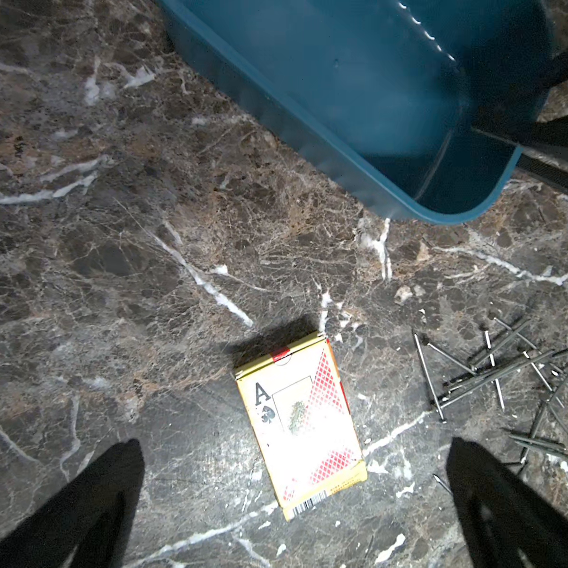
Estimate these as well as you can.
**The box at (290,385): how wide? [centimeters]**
6.5 centimeters

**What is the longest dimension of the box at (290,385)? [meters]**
0.101 meters

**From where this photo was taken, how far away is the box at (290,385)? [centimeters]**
21.2 centimeters

